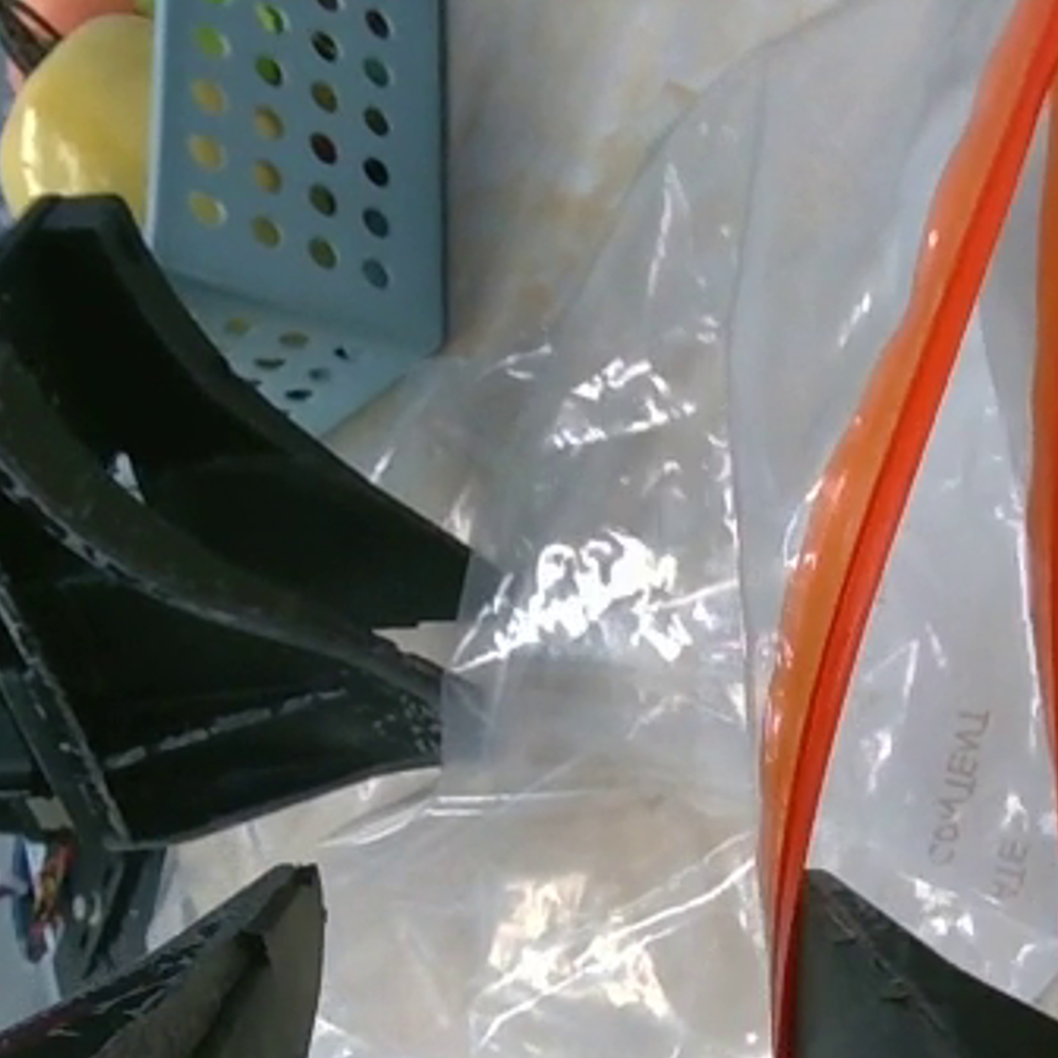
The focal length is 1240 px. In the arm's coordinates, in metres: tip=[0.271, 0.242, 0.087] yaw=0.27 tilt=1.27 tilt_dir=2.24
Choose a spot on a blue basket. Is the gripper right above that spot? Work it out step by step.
Blue basket: at (300, 61)
Where the gripper would land: (930, 908)
Offset right in the picture ≈ -0.135 m
Offset up in the picture ≈ 0.215 m
Picture right, in the arm's axes = (cos(yaw), sin(yaw)) = (cos(0.27), sin(0.27)) = (0.964, 0.267)
Picture up, in the arm's axes = (-sin(yaw), cos(yaw)) = (-0.267, 0.964)
Move = offset right * picture right + offset up * picture up = -0.135 * (0.964, 0.267) + 0.215 * (-0.267, 0.964) = (-0.188, 0.171) m
Goal = tip + move = (0.271, 0.242) + (-0.188, 0.171) = (0.083, 0.413) m
Length of the move = sqrt((-0.188)^2 + 0.171^2) = 0.254 m
Lined up (within 0.02 m)? 0.254 >= 0.02, so no
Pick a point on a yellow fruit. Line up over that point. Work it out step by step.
Yellow fruit: at (73, 140)
Where the gripper would land: (930, 908)
Offset right in the picture ≈ -0.156 m
Offset up in the picture ≈ 0.182 m
Picture right, in the arm's axes = (cos(yaw), sin(yaw)) = (cos(0.27), sin(0.27)) = (0.964, 0.267)
Picture up, in the arm's axes = (-sin(yaw), cos(yaw)) = (-0.267, 0.964)
Move = offset right * picture right + offset up * picture up = -0.156 * (0.964, 0.267) + 0.182 * (-0.267, 0.964) = (-0.199, 0.134) m
Goal = tip + move = (0.271, 0.242) + (-0.199, 0.134) = (0.072, 0.376) m
Length of the move = sqrt((-0.199)^2 + 0.134^2) = 0.240 m
Already lined up (within 0.02 m)? 0.240 >= 0.02, so no
